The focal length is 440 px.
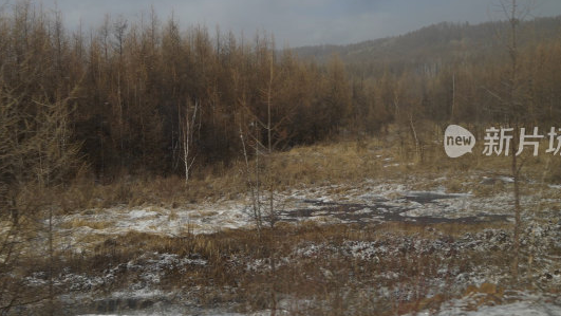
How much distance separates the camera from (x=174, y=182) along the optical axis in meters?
23.5

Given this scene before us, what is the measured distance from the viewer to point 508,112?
7912 millimetres

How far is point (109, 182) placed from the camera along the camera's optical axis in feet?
79.1

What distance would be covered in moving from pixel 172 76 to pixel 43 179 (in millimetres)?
24786

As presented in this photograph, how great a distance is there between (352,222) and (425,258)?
4.99 m

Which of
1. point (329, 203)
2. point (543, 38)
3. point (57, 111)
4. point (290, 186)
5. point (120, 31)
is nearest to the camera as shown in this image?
point (57, 111)

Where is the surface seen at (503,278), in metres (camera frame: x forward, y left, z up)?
(9.14, -4.39, -2.37)

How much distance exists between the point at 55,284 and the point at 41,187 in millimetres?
5603

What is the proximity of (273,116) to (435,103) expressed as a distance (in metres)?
27.9

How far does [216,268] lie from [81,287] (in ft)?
10.3

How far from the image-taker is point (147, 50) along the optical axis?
3035 cm

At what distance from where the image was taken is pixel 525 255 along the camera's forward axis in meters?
10.9

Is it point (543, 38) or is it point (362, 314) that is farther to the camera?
point (543, 38)

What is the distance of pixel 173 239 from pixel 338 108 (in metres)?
33.6

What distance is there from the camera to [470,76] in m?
59.8

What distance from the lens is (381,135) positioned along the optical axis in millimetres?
43037

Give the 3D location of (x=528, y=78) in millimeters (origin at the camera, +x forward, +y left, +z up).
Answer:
(7852, -4268, 1375)

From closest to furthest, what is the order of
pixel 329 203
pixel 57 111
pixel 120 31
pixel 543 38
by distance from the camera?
1. pixel 57 111
2. pixel 329 203
3. pixel 120 31
4. pixel 543 38

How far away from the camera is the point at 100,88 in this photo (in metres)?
26.7

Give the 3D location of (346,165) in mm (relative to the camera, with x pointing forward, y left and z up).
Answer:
(28636, -4145, -451)

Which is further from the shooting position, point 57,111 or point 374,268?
point 374,268

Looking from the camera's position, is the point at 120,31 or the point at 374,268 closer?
the point at 374,268

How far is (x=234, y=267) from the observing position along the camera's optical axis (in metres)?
11.1
